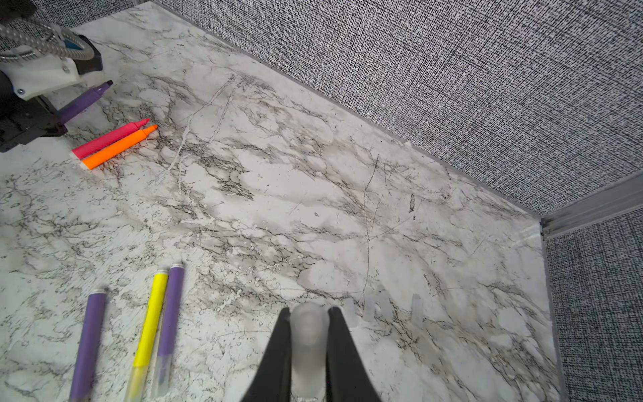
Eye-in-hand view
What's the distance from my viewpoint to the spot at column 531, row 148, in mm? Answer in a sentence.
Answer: Looking through the camera, the spot at column 531, row 148 is about 471 millimeters away.
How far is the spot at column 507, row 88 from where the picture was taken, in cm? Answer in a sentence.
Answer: The camera is separated from the spot at column 507, row 88 by 42.6 centimeters.
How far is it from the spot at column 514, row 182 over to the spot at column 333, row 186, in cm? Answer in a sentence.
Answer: Measured point to point, the spot at column 514, row 182 and the spot at column 333, row 186 are 44.3 centimeters apart.
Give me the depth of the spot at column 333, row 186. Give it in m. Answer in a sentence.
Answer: From where the picture was taken, the spot at column 333, row 186 is about 0.438 meters away.
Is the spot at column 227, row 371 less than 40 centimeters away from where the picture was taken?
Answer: yes
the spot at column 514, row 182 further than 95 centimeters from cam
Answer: no
